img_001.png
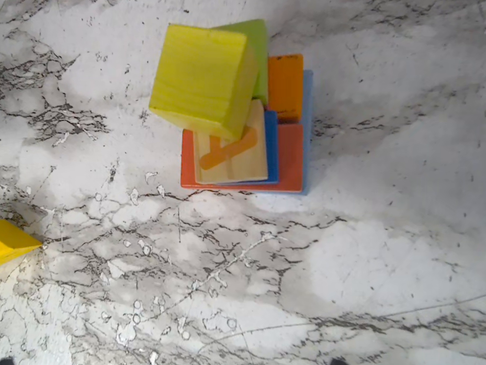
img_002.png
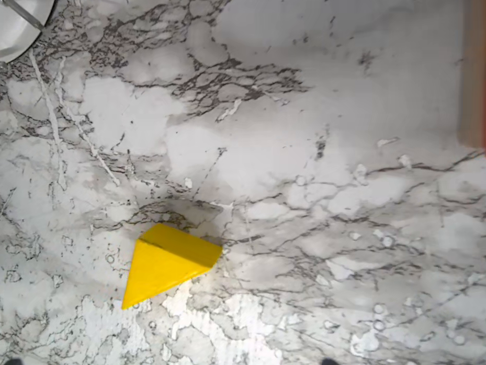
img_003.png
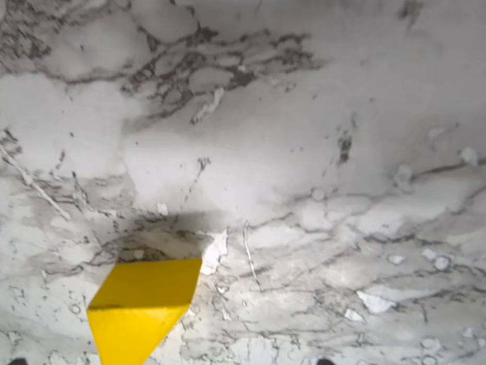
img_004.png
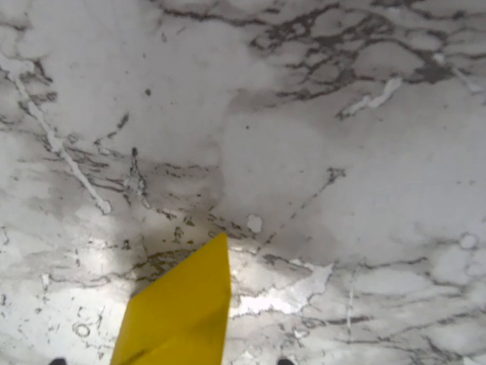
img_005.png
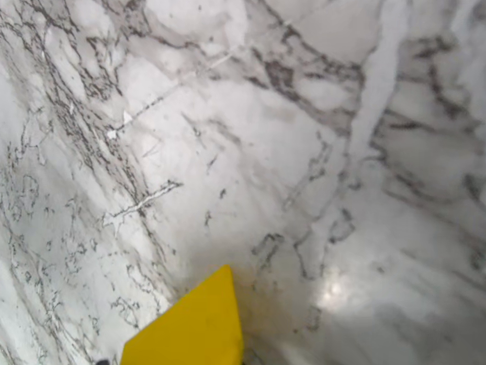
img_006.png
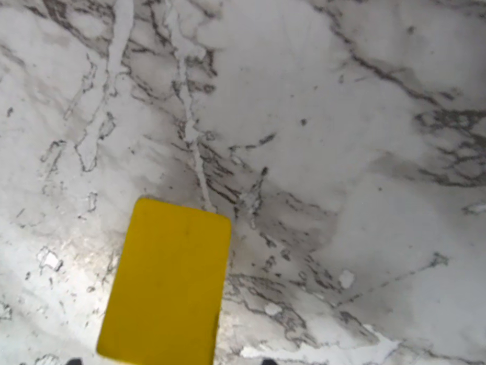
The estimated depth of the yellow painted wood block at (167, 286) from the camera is 0.091 m.
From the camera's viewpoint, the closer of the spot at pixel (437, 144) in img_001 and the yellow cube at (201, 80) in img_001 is the yellow cube at (201, 80) in img_001.
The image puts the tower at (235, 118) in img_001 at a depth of 0.125 m.
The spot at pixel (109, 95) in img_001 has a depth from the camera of 0.223 m.
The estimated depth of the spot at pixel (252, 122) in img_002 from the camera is 0.185 m.
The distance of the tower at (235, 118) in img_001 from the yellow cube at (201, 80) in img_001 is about 0.017 m.
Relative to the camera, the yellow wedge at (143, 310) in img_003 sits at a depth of 0.121 m.
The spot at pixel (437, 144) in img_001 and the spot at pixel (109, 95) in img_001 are 0.187 m apart.
